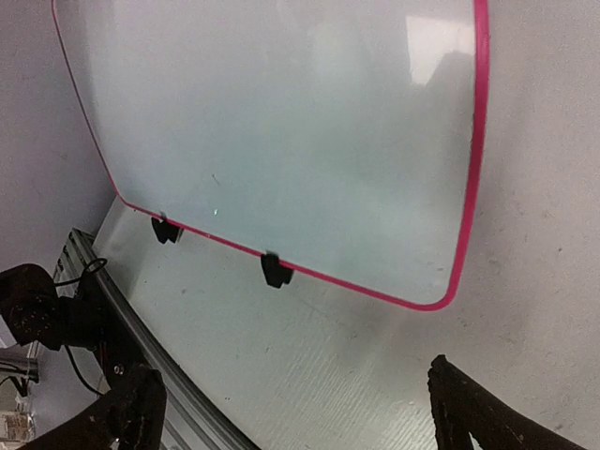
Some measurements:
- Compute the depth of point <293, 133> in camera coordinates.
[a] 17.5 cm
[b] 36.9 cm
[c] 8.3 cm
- [a] 17.5 cm
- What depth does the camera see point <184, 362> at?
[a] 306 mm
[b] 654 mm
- [a] 306 mm
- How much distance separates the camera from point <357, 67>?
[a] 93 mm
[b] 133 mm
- [b] 133 mm
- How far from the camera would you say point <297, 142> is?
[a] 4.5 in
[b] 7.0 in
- [b] 7.0 in
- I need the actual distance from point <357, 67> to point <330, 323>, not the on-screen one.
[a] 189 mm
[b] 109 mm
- [a] 189 mm
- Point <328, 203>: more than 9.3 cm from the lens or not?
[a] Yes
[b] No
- [a] Yes
